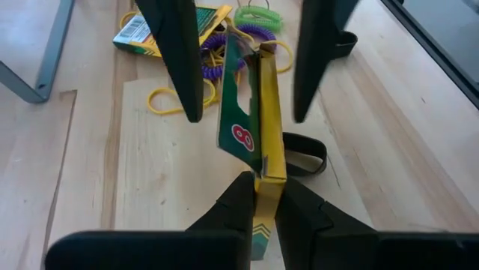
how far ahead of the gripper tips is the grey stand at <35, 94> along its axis 115 mm.
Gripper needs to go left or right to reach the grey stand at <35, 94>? Left.
